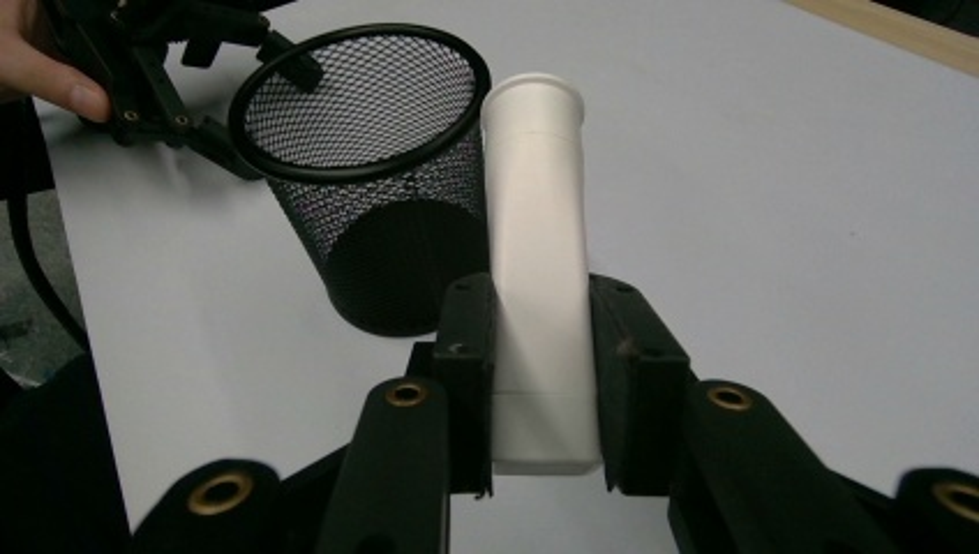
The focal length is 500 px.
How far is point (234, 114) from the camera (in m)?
0.170
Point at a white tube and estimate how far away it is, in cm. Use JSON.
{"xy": [546, 412], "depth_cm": 8.4}
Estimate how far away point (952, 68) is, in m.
0.325
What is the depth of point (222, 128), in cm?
27.2
